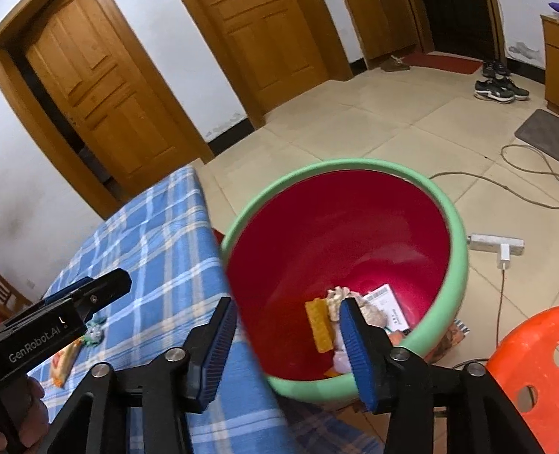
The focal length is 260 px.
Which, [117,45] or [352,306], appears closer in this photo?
[352,306]

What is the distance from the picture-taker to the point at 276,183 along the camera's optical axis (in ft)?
1.011

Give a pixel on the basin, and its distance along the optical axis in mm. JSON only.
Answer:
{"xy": [456, 259], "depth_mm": 144}

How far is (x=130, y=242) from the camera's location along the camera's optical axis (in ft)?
1.146

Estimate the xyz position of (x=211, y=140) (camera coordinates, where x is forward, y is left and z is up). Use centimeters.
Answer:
(179.0, 49.2, 62.4)

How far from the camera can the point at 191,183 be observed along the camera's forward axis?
38.6cm

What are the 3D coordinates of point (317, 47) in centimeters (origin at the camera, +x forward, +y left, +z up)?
(188.2, -30.7, 155.1)

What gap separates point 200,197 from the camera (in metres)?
0.354

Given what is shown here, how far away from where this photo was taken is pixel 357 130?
133.9 cm

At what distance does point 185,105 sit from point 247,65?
1.996ft

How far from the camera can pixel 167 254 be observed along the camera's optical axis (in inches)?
11.33

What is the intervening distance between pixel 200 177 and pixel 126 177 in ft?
2.762

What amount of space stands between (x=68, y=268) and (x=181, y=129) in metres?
1.538

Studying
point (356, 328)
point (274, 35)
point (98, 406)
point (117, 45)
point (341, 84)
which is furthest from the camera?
point (341, 84)

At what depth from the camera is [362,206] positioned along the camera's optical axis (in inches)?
12.16

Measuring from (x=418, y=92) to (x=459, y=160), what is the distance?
2.590 ft

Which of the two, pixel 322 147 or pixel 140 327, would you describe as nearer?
pixel 140 327

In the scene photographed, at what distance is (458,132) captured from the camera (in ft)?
3.277
